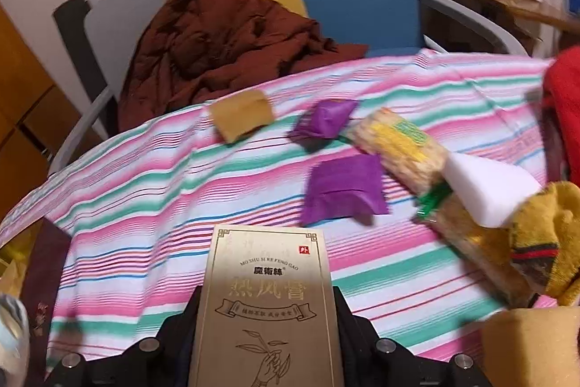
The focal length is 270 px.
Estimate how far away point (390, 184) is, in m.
0.198
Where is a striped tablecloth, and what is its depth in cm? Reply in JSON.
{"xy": [142, 193], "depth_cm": 29.5}
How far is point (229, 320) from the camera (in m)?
0.090
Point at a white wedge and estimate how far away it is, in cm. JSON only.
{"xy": [485, 189], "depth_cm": 12.3}
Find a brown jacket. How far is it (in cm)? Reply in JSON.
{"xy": [223, 42], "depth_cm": 60.7}
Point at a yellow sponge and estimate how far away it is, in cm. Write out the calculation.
Pixel: (240, 116)
Opposite edges: (214, 127), (269, 99)
Apparent span = √((269 − 214)² + (127 − 99)²) = 62 px
True span ≈ 6.2 cm
Distance = focal length × true span ÷ apparent span = 270 × 6.2 ÷ 62 = 27.0 cm
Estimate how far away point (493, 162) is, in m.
0.136
